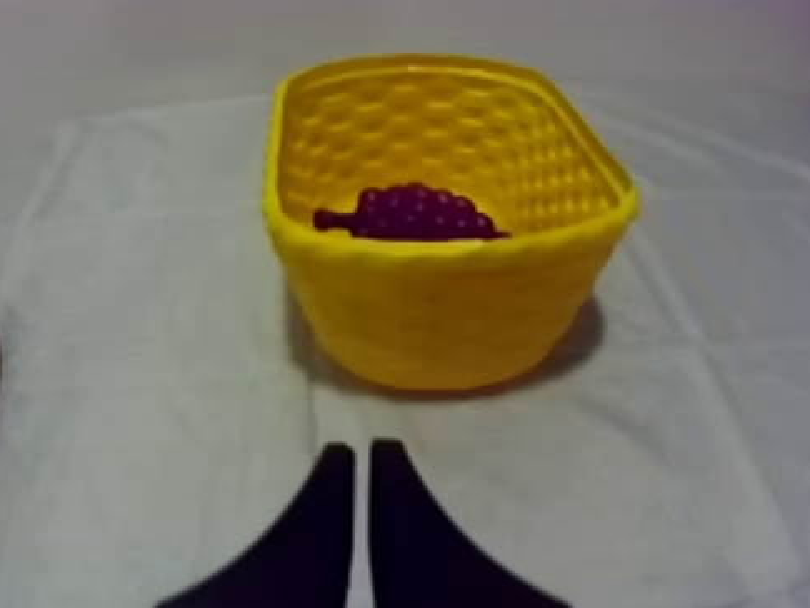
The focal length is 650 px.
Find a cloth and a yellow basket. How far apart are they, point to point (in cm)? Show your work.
Cloth: pixel (689, 477), depth ≈ 29.6 cm
Yellow basket: pixel (435, 313), depth ≈ 28.5 cm
Difference across the image ≈ 15.5 cm
Depth difference = 29.6 - 28.5 = 1.1 cm
Total distance = sqrt(difference across the image^2 + depth difference^2) = sqrt(15.5^2 + 1.1^2) = 15.5 cm
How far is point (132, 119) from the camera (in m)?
0.60
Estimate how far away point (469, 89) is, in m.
0.42
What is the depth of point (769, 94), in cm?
65.6
